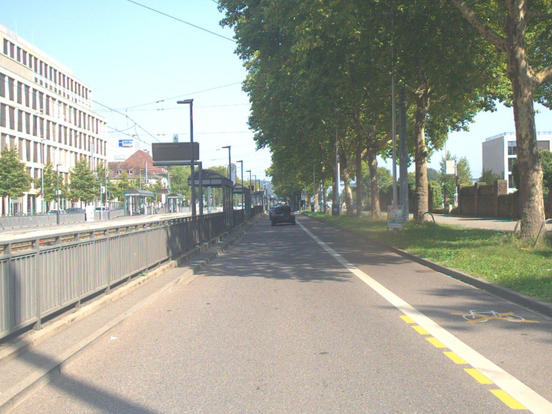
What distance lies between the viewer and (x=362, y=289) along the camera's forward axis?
11.7 metres

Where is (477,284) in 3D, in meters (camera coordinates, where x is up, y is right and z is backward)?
(-1.40, 3.82, -11.93)

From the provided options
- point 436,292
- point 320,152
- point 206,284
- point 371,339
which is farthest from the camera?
point 320,152

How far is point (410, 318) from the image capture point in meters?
8.59

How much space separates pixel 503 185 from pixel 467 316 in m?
38.3

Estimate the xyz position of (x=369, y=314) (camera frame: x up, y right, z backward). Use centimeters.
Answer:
(-147, 134, -908)

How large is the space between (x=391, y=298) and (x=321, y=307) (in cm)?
135

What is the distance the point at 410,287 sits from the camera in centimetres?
1182

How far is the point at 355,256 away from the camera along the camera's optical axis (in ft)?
61.5

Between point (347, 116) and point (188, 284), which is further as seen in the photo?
point (347, 116)

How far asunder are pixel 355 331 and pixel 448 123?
43.6 m

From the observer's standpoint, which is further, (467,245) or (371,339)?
(467,245)

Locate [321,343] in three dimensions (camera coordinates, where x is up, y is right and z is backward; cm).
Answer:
(-146, 51, -717)

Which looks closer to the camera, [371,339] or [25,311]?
[25,311]

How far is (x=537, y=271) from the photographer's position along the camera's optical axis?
12.1 m

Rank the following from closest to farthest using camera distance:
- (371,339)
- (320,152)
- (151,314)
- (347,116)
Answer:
(371,339) → (151,314) → (347,116) → (320,152)

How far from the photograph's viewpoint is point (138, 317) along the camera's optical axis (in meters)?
8.76

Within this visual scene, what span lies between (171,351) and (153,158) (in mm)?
16822

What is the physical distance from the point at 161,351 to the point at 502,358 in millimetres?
3526

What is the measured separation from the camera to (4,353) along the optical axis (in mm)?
6040

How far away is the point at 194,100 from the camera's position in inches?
837

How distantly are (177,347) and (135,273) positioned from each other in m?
4.72

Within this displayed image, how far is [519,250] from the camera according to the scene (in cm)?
1664
